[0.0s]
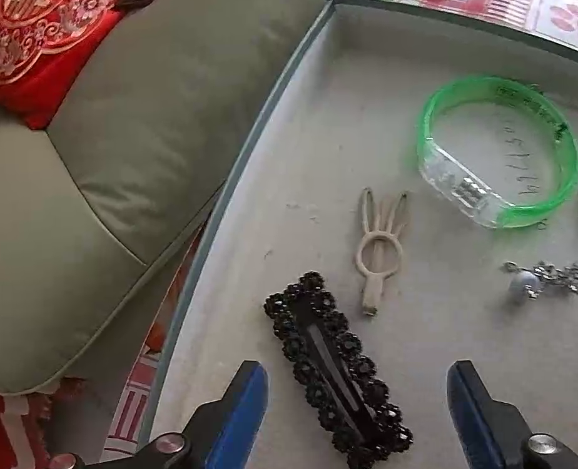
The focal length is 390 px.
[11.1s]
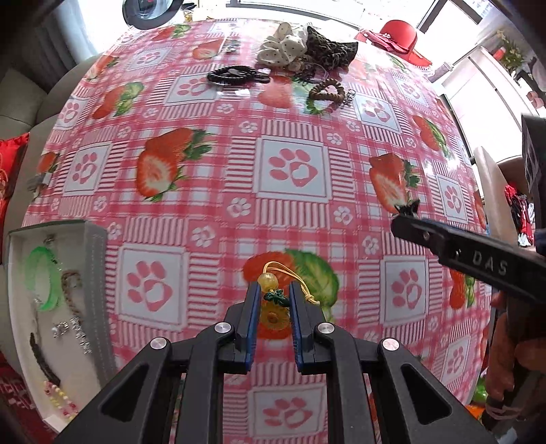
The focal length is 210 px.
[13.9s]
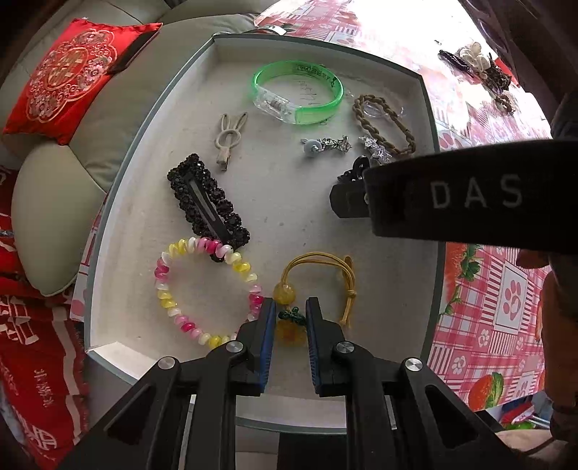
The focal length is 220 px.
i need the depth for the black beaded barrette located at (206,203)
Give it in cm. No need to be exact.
13

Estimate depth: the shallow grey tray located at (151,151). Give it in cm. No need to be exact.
13

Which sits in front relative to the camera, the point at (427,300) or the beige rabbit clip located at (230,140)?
point at (427,300)

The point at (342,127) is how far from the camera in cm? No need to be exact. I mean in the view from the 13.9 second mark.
15

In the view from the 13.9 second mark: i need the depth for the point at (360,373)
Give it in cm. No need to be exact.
6

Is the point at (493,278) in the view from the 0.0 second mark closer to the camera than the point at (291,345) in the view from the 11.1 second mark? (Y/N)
Y

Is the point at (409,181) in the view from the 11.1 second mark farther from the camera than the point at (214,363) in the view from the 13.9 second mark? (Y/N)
Y

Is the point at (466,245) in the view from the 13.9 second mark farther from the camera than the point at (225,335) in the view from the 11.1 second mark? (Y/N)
Y

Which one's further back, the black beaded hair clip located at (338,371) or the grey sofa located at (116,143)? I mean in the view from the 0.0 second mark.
grey sofa

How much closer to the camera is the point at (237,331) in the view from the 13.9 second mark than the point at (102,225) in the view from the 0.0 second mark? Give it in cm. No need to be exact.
22

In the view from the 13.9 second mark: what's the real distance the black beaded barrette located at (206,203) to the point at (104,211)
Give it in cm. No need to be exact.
7

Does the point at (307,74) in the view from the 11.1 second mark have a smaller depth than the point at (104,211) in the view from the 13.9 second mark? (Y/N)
N

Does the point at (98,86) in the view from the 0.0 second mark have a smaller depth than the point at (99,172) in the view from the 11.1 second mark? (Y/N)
N

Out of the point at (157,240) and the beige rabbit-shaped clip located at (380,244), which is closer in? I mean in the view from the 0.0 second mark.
beige rabbit-shaped clip located at (380,244)

